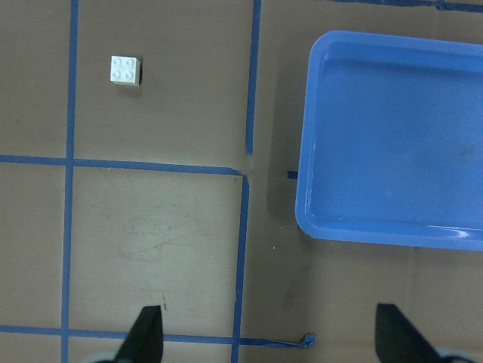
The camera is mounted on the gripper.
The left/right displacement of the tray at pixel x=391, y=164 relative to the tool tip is 187 millimetres to the right.
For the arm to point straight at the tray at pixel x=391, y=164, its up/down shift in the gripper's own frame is 46 millimetres up.
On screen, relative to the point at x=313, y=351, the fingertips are higher.
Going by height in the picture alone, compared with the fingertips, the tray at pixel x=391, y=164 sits higher.
